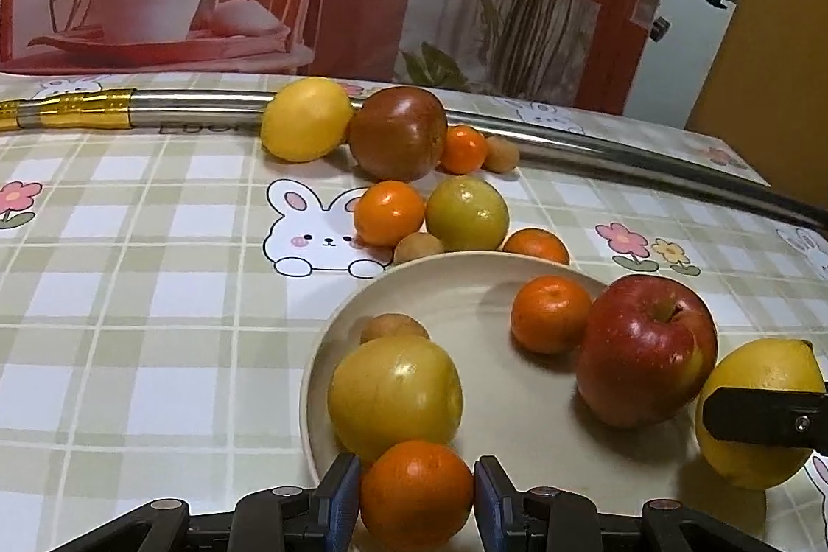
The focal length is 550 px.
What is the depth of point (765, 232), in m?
0.44
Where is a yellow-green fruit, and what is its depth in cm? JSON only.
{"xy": [395, 399], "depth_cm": 16.5}
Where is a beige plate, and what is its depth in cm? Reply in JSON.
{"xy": [469, 295], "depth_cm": 26.2}
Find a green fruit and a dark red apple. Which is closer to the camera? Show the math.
Green fruit: at (467, 214), depth ≈ 28.0 cm
Dark red apple: at (399, 133), depth ≈ 31.4 cm
Comparison: 28.0 < 31.4
Closer to the camera: green fruit
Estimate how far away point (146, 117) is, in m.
0.34
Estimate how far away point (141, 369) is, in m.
0.21
